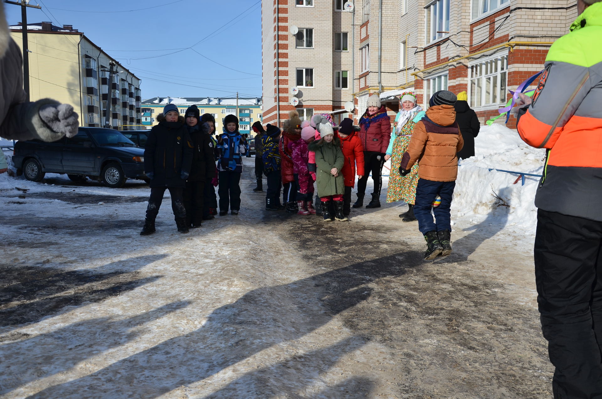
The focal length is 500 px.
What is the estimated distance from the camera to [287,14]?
116 feet

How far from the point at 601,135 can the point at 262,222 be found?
268 inches

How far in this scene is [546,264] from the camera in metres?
2.34

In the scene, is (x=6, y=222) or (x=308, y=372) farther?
(x=6, y=222)

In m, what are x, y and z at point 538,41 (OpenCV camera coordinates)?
(7.29, -4.84, 15.27)

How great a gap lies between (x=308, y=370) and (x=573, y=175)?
5.96 feet

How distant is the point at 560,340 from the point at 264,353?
1.70 m

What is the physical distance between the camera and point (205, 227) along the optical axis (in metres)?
7.89

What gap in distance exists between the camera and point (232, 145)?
8969 millimetres

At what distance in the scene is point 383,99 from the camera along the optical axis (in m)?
28.1

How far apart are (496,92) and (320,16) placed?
21.8 metres

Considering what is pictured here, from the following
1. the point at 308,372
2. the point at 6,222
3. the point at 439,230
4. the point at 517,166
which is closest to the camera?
the point at 308,372

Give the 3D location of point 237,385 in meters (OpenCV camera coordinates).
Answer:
(-0.35, 1.02, 2.73)

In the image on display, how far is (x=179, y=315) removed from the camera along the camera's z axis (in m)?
3.93

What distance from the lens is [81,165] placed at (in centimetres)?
1470

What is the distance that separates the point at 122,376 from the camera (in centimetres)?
289

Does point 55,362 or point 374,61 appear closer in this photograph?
point 55,362

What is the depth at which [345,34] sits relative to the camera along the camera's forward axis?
3750 cm

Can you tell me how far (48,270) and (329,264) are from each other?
3.05m

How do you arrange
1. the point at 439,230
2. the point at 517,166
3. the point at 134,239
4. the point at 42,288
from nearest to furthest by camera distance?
the point at 42,288 → the point at 439,230 → the point at 134,239 → the point at 517,166

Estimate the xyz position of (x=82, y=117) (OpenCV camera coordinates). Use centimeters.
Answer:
(-2675, -1004, 6097)

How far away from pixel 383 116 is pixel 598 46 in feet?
24.9

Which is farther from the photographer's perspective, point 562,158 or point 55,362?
point 55,362
